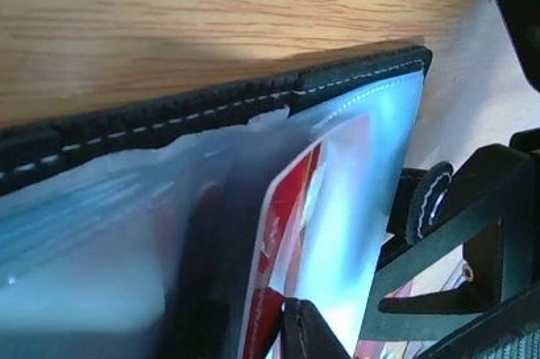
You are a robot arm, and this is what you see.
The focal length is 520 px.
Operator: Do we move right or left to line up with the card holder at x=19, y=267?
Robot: left
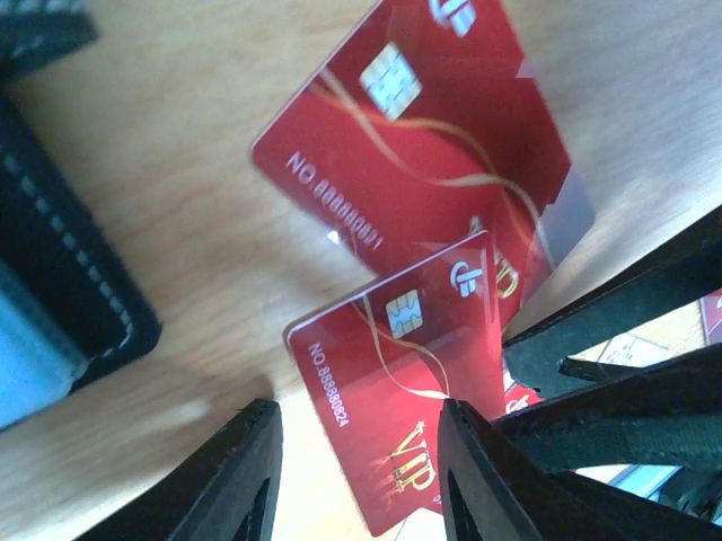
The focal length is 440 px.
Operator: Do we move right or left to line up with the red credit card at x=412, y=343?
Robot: right
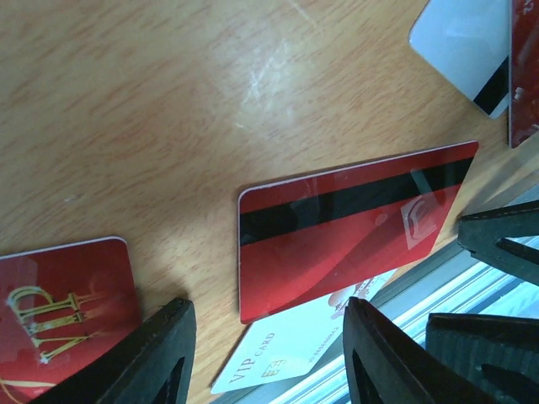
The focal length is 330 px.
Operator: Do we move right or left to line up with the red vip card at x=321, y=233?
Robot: right
